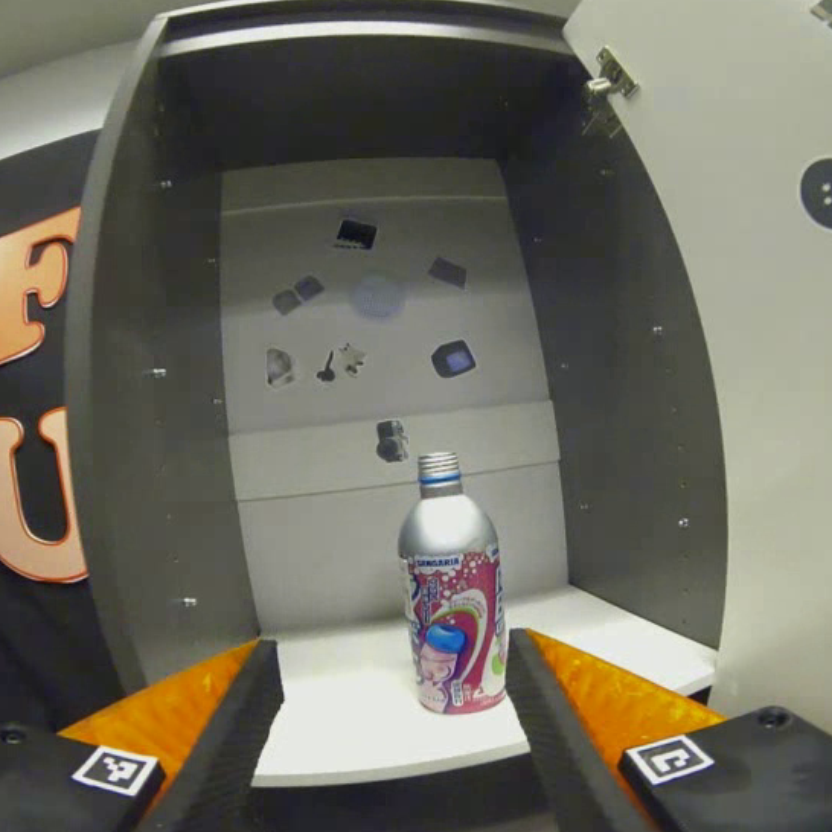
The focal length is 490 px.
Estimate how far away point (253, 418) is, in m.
0.509
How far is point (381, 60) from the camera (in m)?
0.325
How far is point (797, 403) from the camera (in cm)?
20.0
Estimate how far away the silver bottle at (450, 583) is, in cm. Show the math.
True span ≈ 5.8 cm
Edges: (407, 589), (501, 577)
Apparent span = sqrt((501 - 407)^2 + (589 - 577)^2) = 95 px
Distance = focal length * true span / apparent span = 490 * 5.8 / 95 = 29.9 cm
